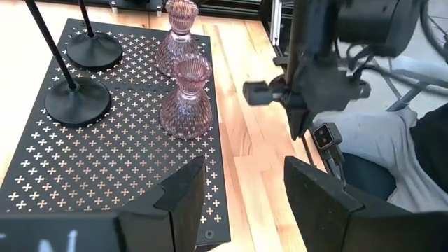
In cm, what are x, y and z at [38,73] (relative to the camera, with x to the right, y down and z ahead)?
(-35.9, -10.4, 42.9)

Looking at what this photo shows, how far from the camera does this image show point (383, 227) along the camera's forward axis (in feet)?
0.160

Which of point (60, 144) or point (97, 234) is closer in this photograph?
point (97, 234)

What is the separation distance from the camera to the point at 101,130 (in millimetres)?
262

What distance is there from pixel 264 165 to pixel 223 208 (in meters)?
0.214

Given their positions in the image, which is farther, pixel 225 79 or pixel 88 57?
pixel 225 79

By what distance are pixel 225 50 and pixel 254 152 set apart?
295 millimetres

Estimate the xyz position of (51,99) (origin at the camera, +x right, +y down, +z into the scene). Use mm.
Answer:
(-198, -32, 254)

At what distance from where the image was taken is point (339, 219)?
0.064m

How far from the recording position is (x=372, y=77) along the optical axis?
6.902 ft

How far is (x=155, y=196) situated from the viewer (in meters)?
0.066

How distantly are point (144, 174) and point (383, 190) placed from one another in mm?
890

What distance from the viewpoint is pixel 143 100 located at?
0.981ft

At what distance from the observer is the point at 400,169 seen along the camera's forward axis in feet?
2.585

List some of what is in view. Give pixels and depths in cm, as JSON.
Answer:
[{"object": "black perforated metal tray", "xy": [106, 168], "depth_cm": 24.2}]

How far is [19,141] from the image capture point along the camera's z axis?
0.766ft

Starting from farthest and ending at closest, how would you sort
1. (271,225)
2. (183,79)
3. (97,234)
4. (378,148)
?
(378,148) → (271,225) → (183,79) → (97,234)

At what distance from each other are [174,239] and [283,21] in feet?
2.559
